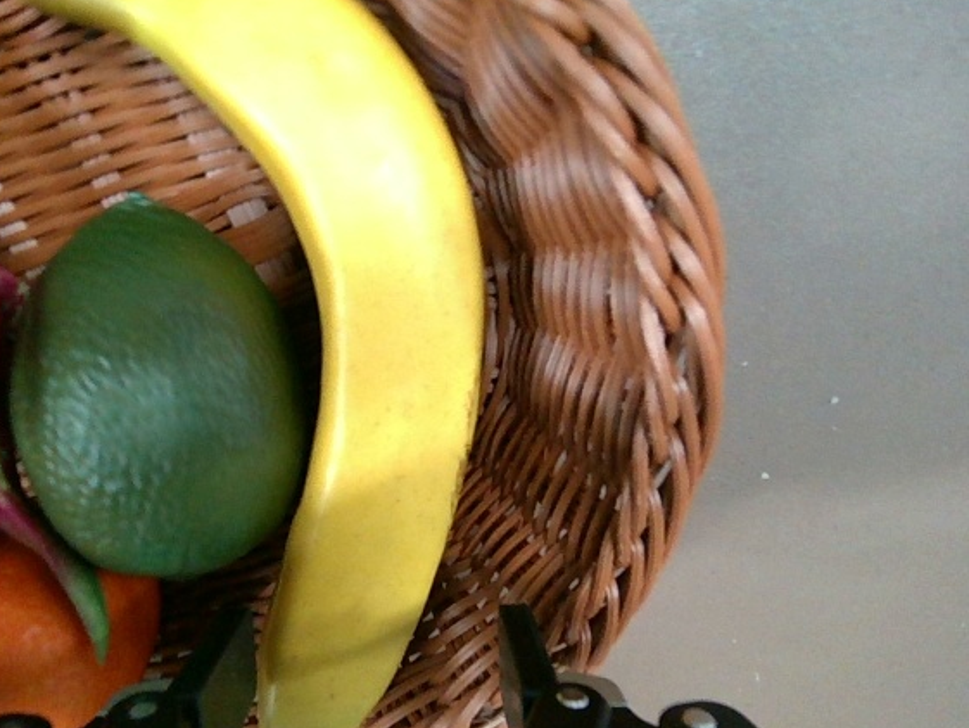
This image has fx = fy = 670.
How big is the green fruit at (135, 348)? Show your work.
Physical size: about 7.8 cm
Opposite edges: (86, 225), (221, 564)
Size in the image = sqrt((221 - 86)^2 + (564 - 225)^2) = 365 px
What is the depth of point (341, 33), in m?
0.124
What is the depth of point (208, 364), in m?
0.132
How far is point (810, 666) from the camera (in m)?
0.227
